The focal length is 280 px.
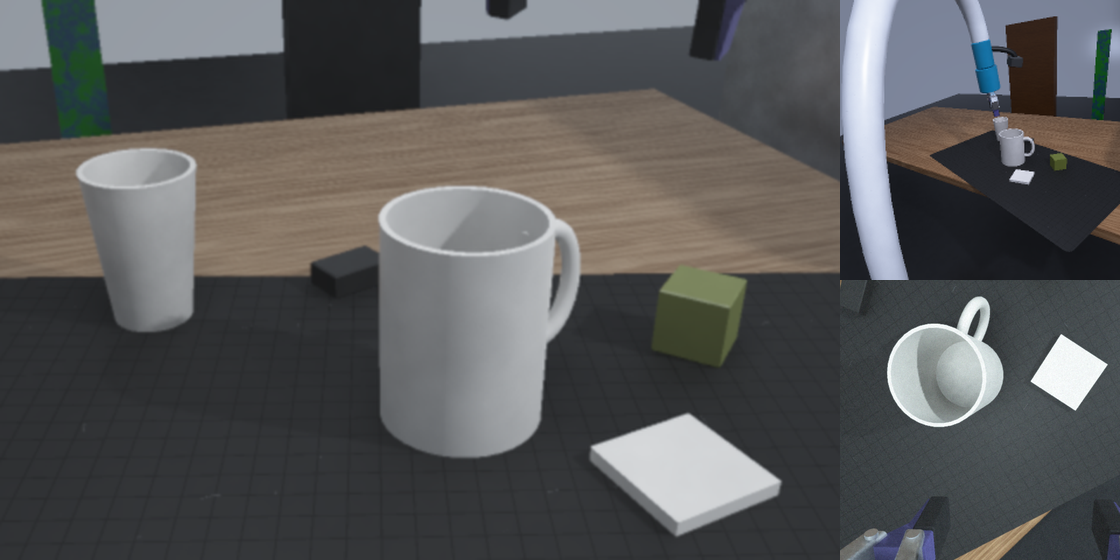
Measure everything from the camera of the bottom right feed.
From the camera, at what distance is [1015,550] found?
54.02 inches

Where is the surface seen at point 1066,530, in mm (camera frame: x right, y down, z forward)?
(409, 528, 1301)

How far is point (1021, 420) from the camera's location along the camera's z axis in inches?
13.33

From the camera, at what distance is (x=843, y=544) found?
1.386 ft

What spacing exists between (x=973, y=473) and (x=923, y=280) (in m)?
0.238

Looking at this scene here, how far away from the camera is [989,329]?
328 millimetres

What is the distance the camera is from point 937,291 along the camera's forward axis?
1.094ft

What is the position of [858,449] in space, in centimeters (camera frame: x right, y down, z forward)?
(-15.8, 3.9, 39.1)

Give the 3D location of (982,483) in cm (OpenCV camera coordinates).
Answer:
(0.3, 8.2, 36.3)

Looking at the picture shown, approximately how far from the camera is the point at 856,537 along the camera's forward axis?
41.6 centimetres

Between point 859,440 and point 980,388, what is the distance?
0.580 feet

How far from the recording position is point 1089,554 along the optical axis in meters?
1.297

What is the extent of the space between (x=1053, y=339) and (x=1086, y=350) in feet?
0.129

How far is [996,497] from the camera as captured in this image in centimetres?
36.2

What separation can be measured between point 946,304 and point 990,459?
19.2 cm

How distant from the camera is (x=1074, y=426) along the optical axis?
0.326 meters
